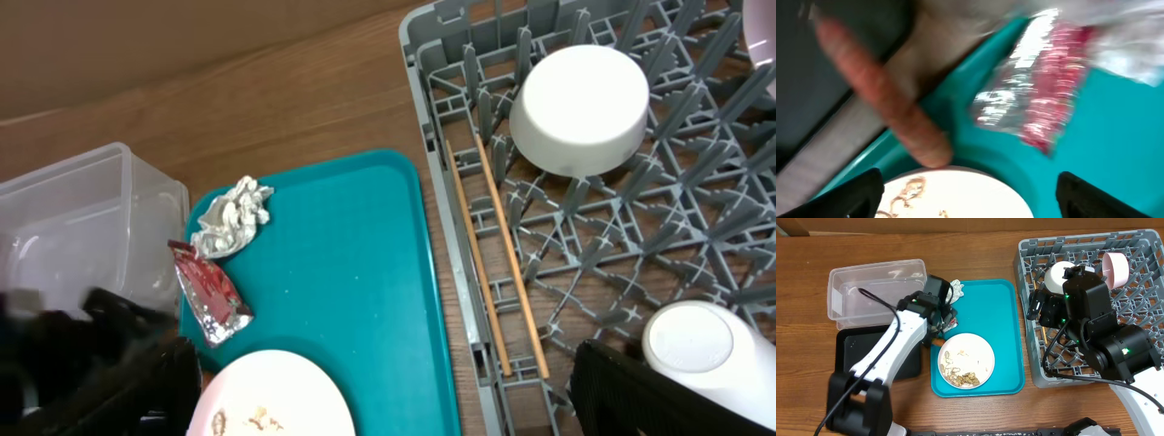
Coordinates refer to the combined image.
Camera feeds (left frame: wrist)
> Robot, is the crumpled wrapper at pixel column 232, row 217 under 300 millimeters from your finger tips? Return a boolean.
False
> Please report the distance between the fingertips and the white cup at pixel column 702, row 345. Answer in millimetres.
It's 241 millimeters.
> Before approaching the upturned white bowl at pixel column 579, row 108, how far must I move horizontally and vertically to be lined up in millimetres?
Move 161 millimeters to the right and 18 millimeters up to align with the upturned white bowl at pixel column 579, row 108.
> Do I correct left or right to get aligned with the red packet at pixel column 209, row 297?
Hmm, left.
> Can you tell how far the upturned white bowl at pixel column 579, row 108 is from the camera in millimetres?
It's 326 millimeters away.
